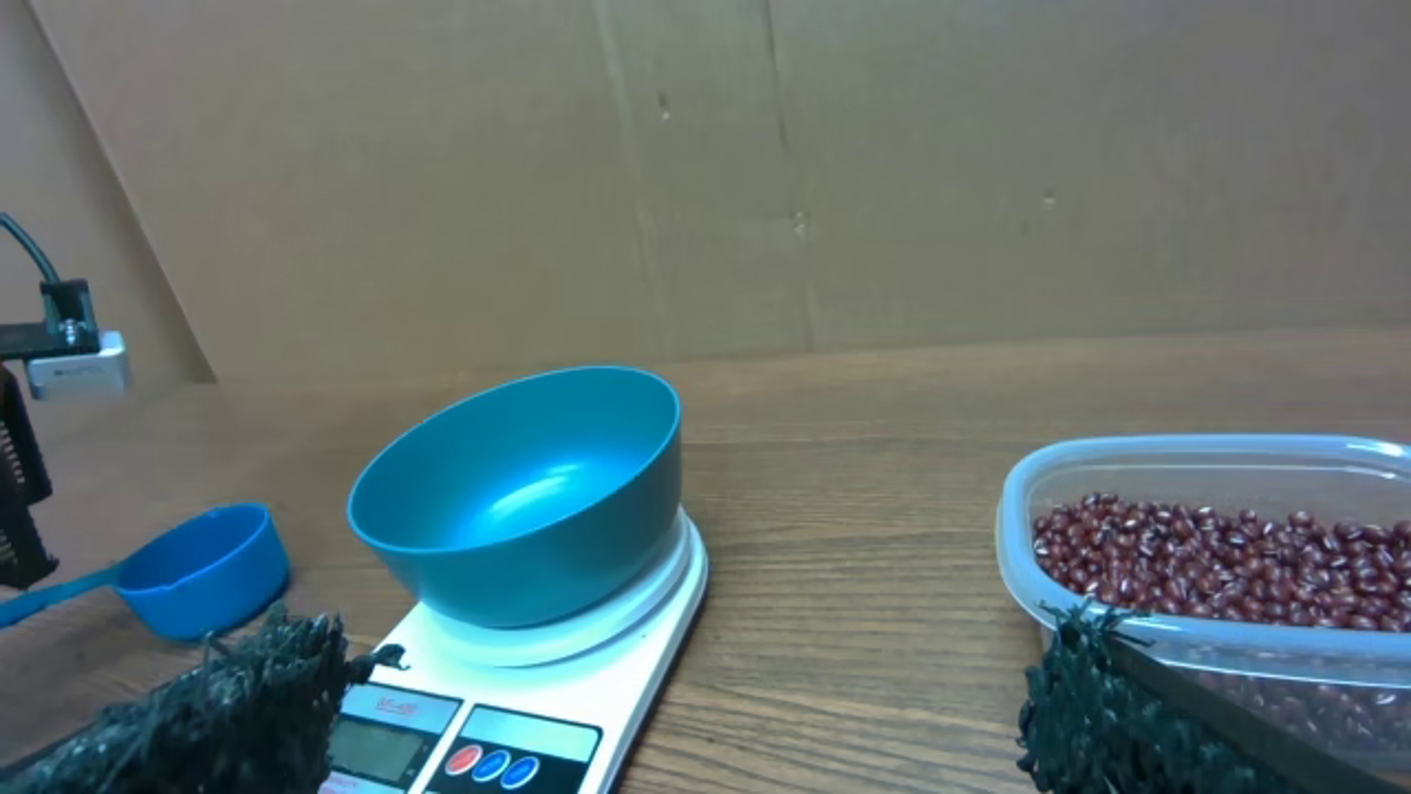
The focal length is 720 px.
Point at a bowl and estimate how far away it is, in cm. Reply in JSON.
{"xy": [512, 506], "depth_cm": 41.9}
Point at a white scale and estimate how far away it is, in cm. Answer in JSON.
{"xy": [512, 709], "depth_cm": 30.9}
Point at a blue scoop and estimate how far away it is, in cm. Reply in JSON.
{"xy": [203, 576], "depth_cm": 41.4}
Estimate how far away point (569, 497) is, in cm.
41.8
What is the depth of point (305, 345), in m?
0.85
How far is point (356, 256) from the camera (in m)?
0.77
